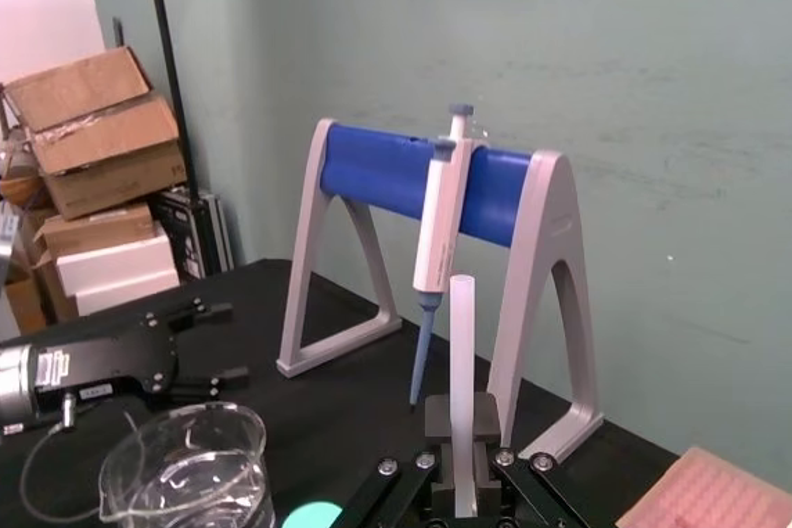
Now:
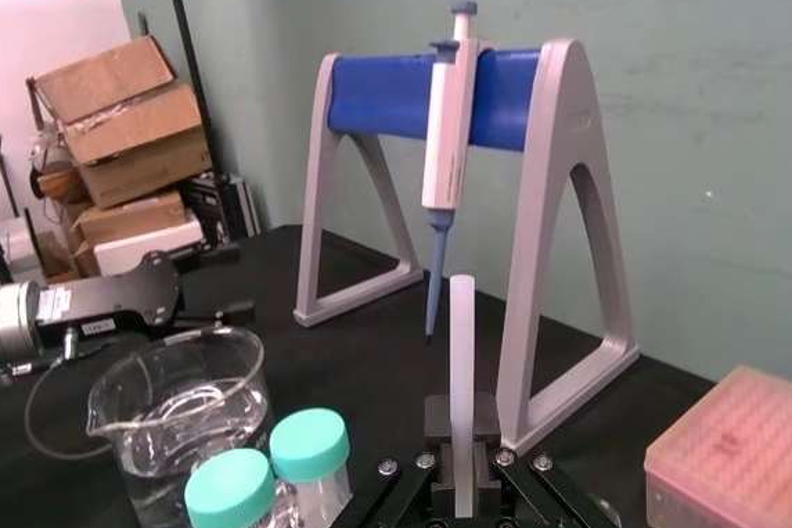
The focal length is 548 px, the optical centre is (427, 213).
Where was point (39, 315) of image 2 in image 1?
[39, 380]
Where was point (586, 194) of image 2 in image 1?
[563, 282]
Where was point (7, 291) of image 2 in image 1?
[8, 356]
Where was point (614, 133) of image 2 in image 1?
[585, 193]
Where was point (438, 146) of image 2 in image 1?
[431, 236]
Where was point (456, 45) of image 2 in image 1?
[452, 145]
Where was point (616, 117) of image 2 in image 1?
[588, 178]
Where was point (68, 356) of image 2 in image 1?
[67, 424]
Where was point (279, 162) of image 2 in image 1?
[253, 183]
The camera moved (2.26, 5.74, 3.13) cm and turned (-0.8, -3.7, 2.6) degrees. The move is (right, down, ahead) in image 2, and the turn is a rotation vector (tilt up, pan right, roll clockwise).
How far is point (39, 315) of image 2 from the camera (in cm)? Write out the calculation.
Match in image 1: (39, 380)
Lens distortion: small
Without the rotation = (39, 380) rotated by (0.8, 3.7, -2.6) degrees = (99, 381)
Disparity in y = 381 − 315 = 66 px
Pixels from centre = 381 − 213 = 168 px
Depth = (focal length × move down − pixels from centre × move ahead) ÷ disparity = (548 × 5.74 − 168 × 3.13) ÷ 66 = (3145.52 − 525.84) ÷ 66 = 2619.68 ÷ 66 = 39.7 cm
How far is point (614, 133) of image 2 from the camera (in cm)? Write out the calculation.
Match in image 1: (585, 193)
Lens distortion: small
Without the rotation = (585, 193) rotated by (0.8, 3.7, -2.6) degrees = (623, 177)
Disparity in y = 177 − 133 = 44 px
Pixels from centre = 177 − 213 = -36 px
Depth = (focal length × move down − pixels from centre × move ahead) ÷ disparity = (548 × 5.74 − (-36) × 3.13) ÷ 44 = (3145.52 − (-112.68)) ÷ 44 = 3258.2 ÷ 44 = 74.0 cm
